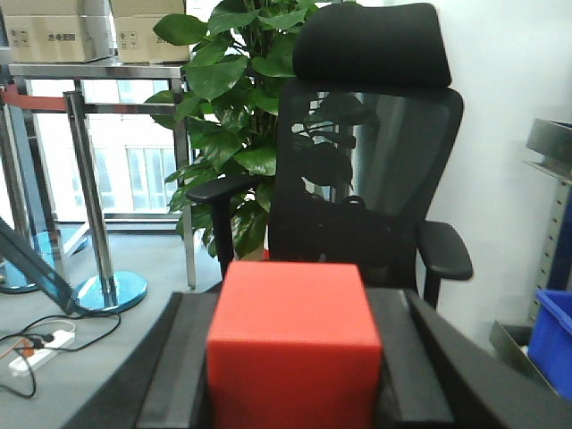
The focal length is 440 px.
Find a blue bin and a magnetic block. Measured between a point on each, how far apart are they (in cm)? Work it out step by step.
Blue bin: pixel (550, 340), depth ≈ 100.2 cm
Magnetic block: pixel (295, 343), depth ≈ 7.4 cm
Difference across the image ≈ 66.4 cm
Depth difference = 100.2 - 7.4 = 92.8 cm
Distance = √(difference across the image² + depth difference²) = √(66.4² + 92.8²) = 114.1 cm
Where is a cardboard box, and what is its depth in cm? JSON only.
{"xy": [40, 39], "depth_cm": 156.3}
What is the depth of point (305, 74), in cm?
119.8
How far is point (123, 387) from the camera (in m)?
0.07
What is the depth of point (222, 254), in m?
1.19
